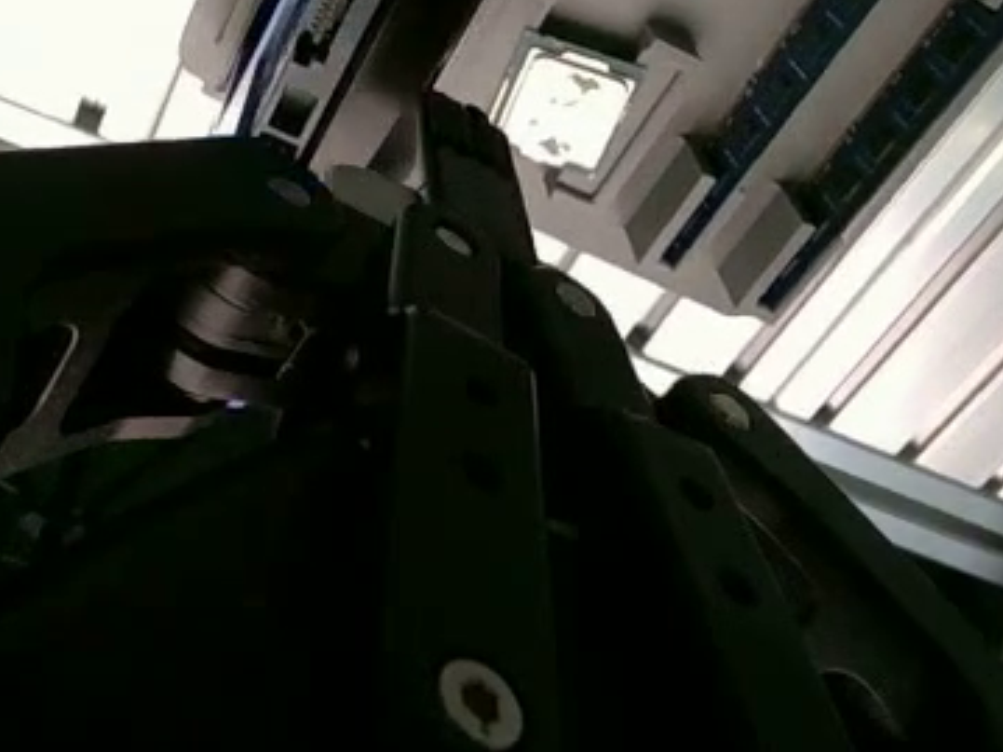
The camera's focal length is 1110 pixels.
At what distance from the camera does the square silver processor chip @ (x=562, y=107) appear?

It's about 319 mm away.

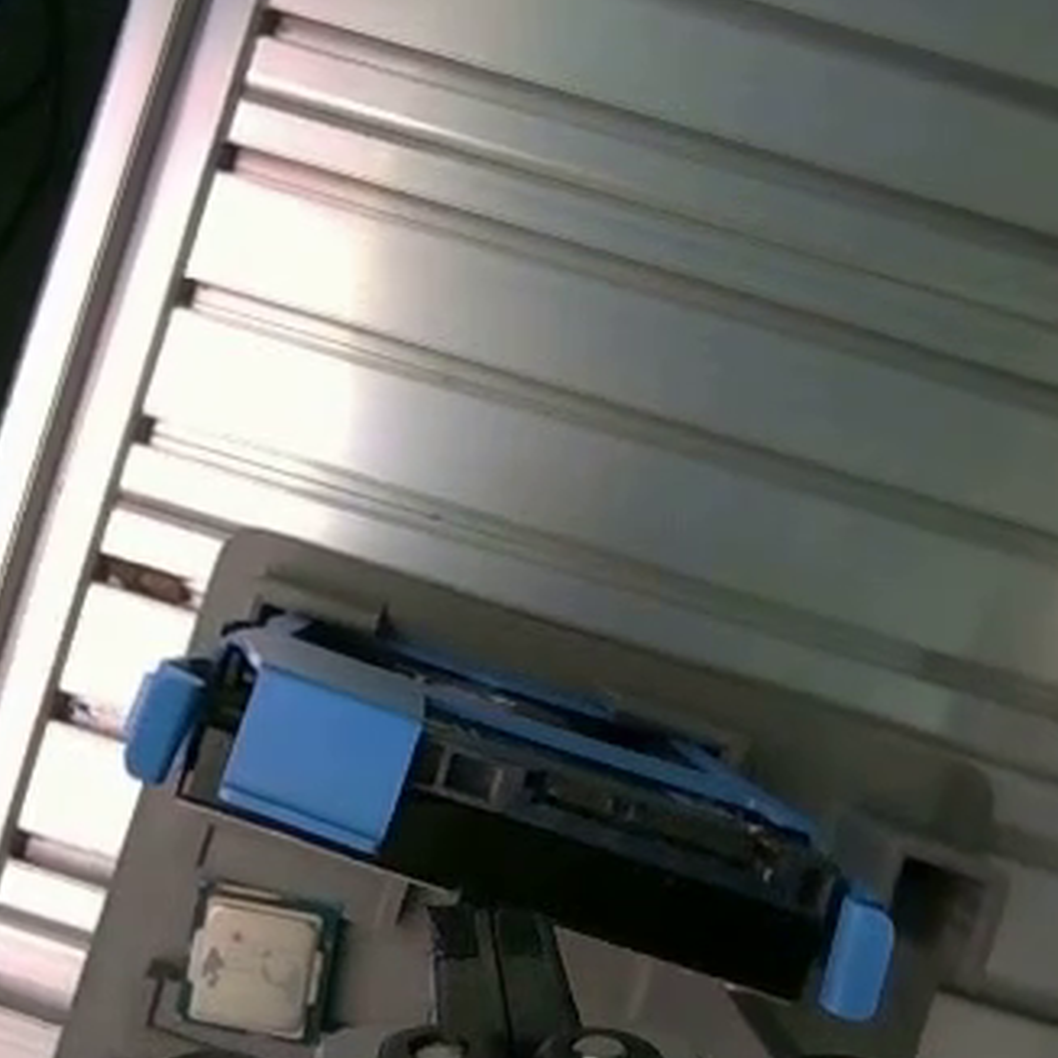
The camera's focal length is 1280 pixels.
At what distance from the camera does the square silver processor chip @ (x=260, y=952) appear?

It's about 329 mm away.

